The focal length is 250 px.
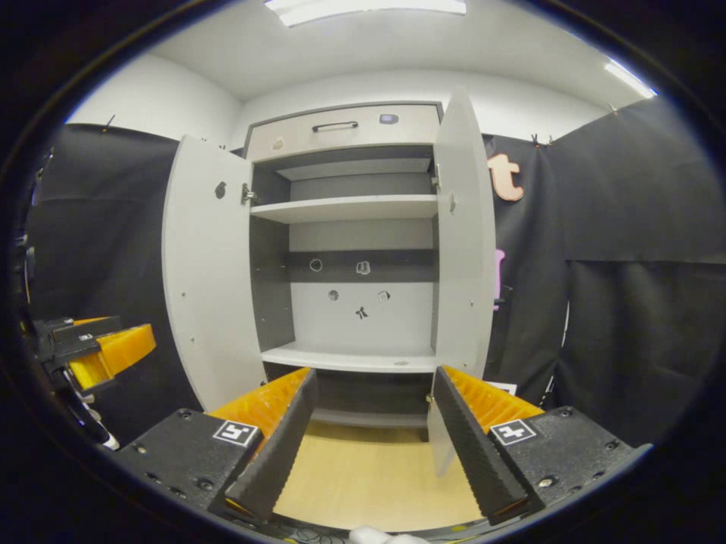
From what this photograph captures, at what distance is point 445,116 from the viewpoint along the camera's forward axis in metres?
0.339

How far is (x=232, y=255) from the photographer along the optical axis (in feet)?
1.687

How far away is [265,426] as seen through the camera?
80 mm

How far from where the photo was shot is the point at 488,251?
0.249 m

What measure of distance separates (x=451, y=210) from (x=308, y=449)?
2.919ft

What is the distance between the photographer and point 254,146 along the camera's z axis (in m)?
0.544

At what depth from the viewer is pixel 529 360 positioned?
3.232ft

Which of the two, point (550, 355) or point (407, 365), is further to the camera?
point (550, 355)

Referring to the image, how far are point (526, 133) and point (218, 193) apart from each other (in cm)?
152.2

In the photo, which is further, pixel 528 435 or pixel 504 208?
pixel 504 208

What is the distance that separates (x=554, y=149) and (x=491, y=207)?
4.138ft

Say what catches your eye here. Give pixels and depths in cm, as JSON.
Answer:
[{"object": "back panel", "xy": [361, 310], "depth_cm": 88.2}]

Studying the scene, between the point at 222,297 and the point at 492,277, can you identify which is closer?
the point at 492,277

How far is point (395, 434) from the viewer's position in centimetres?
67.9

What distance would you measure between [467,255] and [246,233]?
0.521 meters

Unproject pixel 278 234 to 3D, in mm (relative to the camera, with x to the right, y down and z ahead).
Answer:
(-291, -147, 792)

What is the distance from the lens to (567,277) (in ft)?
3.003

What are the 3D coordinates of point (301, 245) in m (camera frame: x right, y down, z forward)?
(-0.234, -0.116, 0.897)
